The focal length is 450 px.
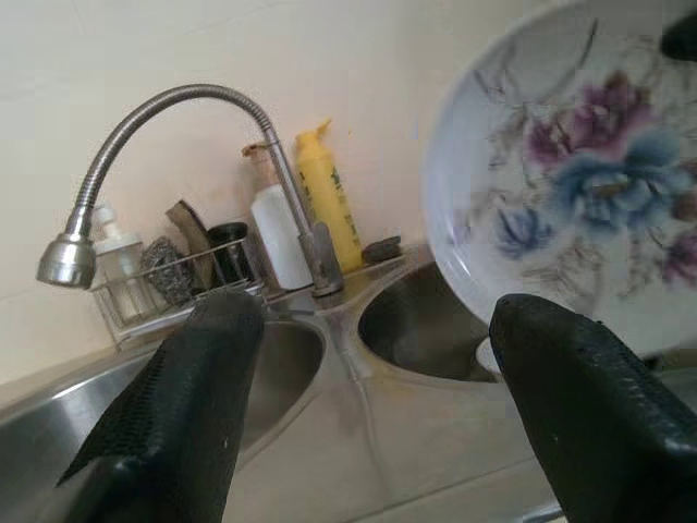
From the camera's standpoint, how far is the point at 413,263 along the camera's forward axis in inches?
21.29

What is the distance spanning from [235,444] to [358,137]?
57.0 cm

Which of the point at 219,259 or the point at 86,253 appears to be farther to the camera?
the point at 219,259

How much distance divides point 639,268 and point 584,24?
0.143m

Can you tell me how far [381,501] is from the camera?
17.3 cm

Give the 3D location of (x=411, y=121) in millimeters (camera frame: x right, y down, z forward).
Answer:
(82, -195, 621)

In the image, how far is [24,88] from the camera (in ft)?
1.851

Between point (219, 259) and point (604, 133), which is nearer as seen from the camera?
point (604, 133)

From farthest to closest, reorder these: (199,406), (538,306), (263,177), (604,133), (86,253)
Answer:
(263,177), (86,253), (604,133), (538,306), (199,406)

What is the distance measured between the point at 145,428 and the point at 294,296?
0.499 metres

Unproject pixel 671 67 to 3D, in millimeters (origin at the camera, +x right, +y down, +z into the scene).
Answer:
(170, -103, 236)

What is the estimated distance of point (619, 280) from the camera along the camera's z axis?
264 mm

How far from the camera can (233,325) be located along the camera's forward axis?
83mm

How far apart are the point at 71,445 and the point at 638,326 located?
535 mm

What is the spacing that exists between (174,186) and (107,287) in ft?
0.510

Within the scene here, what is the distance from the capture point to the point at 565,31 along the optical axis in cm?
25.6

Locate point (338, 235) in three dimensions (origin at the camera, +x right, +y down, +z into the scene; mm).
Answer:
(-19, -34, 592)

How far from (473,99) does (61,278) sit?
1.091ft

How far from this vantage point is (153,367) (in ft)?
0.222

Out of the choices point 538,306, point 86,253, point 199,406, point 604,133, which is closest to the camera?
point 199,406

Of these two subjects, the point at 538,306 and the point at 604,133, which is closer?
the point at 538,306

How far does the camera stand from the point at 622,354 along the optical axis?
0.067m

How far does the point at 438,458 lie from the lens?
0.614 feet
